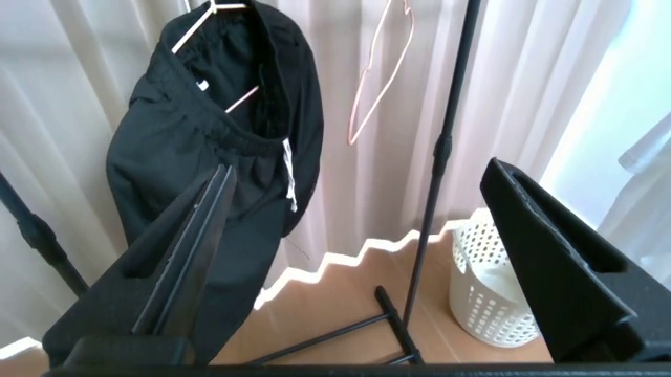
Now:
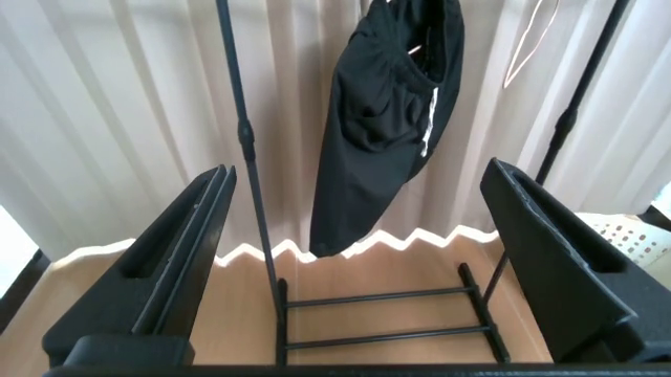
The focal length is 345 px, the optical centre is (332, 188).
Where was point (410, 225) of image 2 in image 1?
[318, 254]
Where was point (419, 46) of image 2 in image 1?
[255, 88]
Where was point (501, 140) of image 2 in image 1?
[390, 152]
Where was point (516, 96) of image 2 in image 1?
[396, 111]
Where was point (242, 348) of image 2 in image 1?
out of view
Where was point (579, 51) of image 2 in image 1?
[447, 60]
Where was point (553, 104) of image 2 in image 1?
[433, 113]
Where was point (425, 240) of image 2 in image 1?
[337, 263]
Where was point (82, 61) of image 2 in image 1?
out of view
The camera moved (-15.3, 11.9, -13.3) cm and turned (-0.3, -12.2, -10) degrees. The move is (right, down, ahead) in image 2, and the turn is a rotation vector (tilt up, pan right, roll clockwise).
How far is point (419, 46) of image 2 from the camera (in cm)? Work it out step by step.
In image 1: (255, 88)
Lens distortion: small
With the camera's turn undone = (255, 88) rotated by (0.3, 12.2, 10) degrees = (348, 83)
Disparity in x = 348 - 419 = -71 px
Pixels from centre = 348 - 332 = 16 px
Depth = (focal length × move right - pixels from centre × move ahead) / disparity = (345 × (-15.3) - 16 × (-13.3)) / (-71) = (-5278.5 - (-212.8)) / (-71) = -5065.7 / (-71) = 71.3 cm
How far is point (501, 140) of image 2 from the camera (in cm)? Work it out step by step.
In image 1: (390, 152)
Lens distortion: small
With the camera's turn undone = (390, 152) rotated by (0.3, 12.2, 10) degrees = (475, 166)
Disparity in x = 475 - 501 = -26 px
Pixels from centre = 475 - 332 = 143 px
Depth = (focal length × move right - pixels from centre × move ahead) / disparity = (345 × (-15.3) - 143 × (-13.3)) / (-26) = (-5278.5 - (-1901.9)) / (-26) = -3376.6 / (-26) = 129.9 cm
